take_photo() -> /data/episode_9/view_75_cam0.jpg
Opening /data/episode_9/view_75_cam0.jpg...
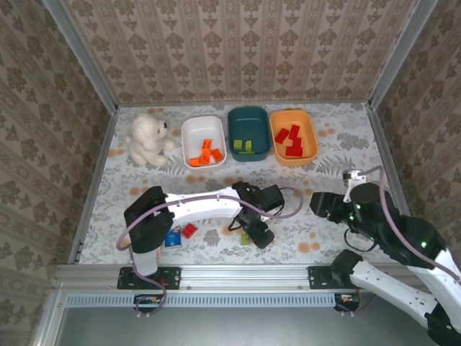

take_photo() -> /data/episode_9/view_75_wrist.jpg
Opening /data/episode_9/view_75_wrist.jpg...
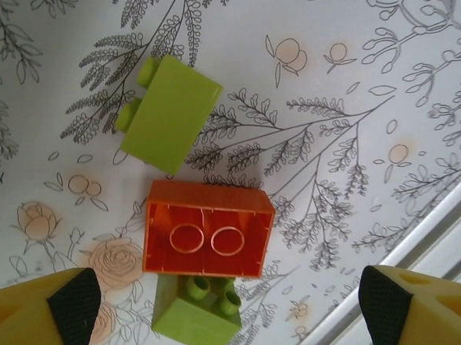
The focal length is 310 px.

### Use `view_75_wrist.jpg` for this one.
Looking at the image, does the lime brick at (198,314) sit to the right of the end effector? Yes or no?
no

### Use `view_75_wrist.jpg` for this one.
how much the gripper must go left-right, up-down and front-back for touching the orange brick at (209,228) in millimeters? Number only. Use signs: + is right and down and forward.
(-7, +0, +27)

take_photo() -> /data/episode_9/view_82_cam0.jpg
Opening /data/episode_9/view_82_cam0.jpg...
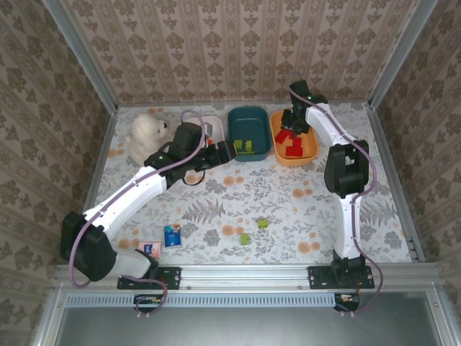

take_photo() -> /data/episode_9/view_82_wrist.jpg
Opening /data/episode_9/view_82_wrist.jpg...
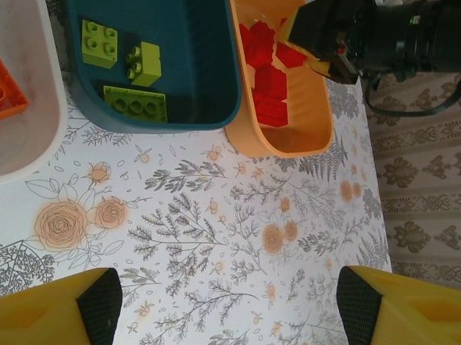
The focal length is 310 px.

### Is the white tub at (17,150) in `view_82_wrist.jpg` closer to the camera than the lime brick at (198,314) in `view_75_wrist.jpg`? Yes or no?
no

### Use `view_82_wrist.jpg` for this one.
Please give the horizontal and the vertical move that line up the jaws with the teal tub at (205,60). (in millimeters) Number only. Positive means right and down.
(-23, -33)

